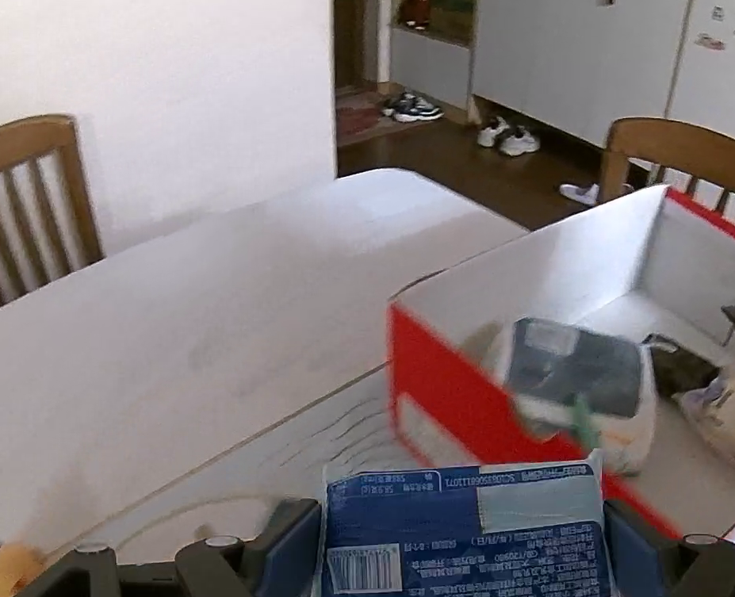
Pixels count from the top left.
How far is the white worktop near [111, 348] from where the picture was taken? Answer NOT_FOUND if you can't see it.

46.1 centimeters

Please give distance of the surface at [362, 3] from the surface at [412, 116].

77.5 centimeters

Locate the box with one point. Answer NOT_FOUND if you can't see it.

[460, 388]

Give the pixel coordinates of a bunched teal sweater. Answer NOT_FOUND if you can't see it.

NOT_FOUND

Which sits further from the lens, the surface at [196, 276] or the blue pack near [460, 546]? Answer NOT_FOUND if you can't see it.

The surface at [196, 276]

